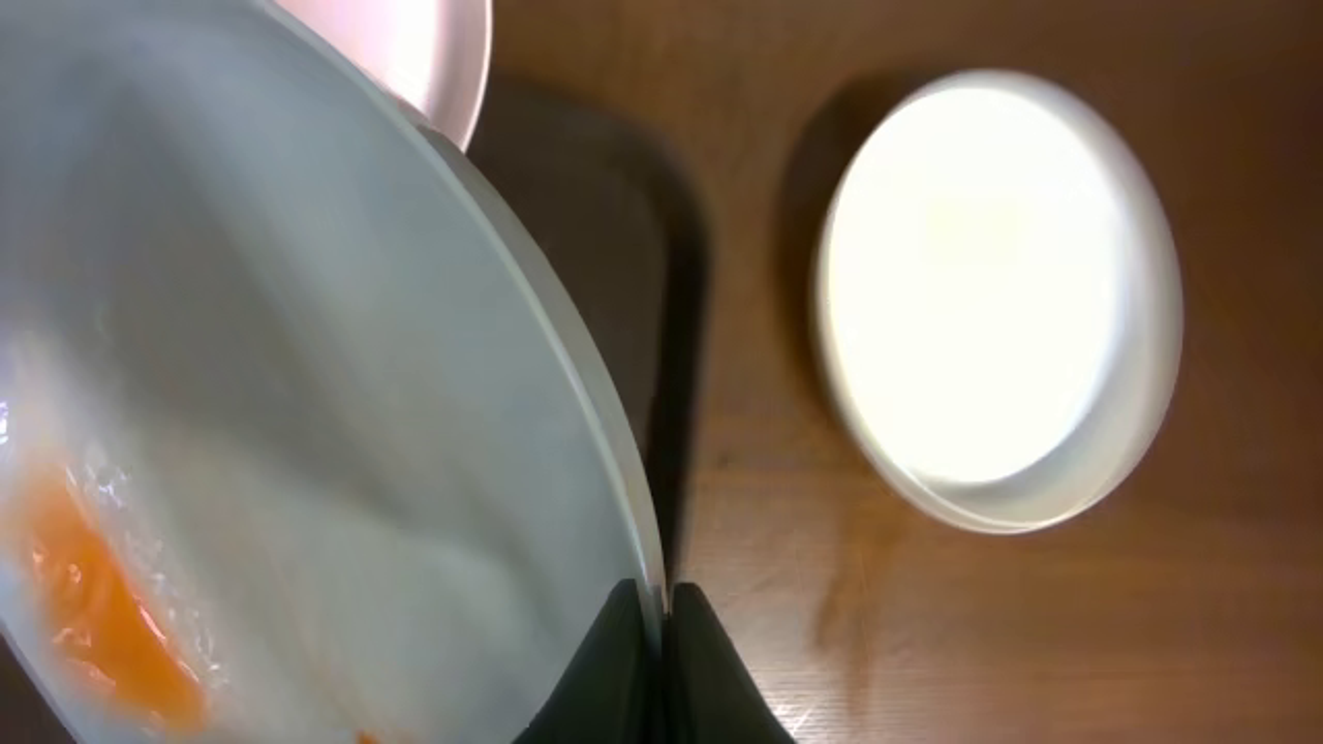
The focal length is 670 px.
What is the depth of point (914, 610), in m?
0.273
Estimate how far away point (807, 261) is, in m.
0.267
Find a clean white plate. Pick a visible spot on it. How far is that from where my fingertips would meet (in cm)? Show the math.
Where the fingertips would meet: pixel (654, 615), depth ≈ 9.5 cm
Clean white plate: pixel (997, 290), depth ≈ 29.5 cm
Ahead = object depth - fingertip depth = 29.5 - 9.5 = 20.0 cm
Right of the fingertips ≈ 15.1 cm
Down from the fingertips ≈ -7.0 cm
Total distance = √(ahead² + right² + down²) = √(20.0² + 15.1² + (-7.0)²) = 26.0 cm
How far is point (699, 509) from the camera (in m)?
0.245
